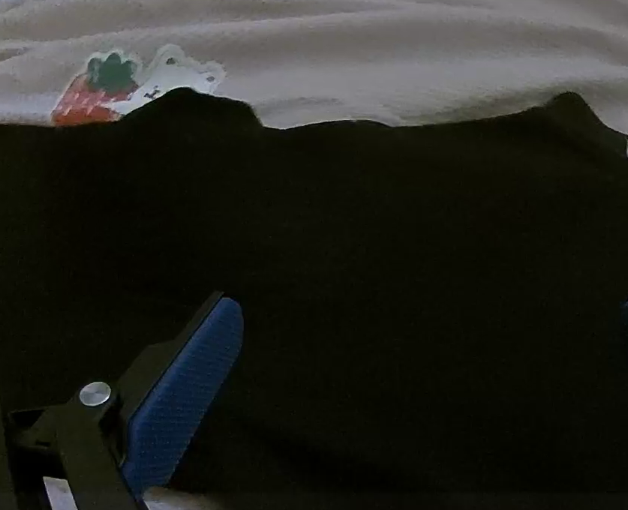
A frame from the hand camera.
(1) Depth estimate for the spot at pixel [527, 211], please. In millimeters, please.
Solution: about 186 millimeters
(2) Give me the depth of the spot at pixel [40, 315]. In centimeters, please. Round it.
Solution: about 16 centimeters
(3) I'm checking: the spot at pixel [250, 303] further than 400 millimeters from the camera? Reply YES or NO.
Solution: NO
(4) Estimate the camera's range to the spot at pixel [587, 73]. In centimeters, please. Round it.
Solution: about 24 centimeters
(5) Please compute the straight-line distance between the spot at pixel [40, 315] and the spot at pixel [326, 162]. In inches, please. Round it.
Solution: about 6 inches
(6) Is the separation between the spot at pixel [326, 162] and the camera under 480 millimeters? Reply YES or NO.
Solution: YES
